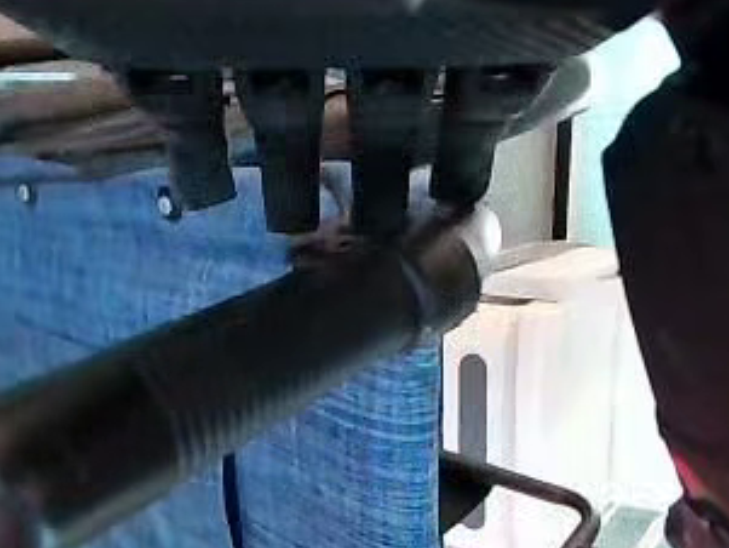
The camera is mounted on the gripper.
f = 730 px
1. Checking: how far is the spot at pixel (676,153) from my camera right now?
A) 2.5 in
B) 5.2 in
A) 2.5 in
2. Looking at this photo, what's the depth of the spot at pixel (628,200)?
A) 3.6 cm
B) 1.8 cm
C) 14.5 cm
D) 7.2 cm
D) 7.2 cm
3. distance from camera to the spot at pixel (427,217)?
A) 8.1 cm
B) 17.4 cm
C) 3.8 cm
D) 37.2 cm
B) 17.4 cm
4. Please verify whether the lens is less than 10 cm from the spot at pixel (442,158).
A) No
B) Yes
A) No
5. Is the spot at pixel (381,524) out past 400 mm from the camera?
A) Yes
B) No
B) No
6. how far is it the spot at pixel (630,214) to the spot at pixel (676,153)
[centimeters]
1.0 cm
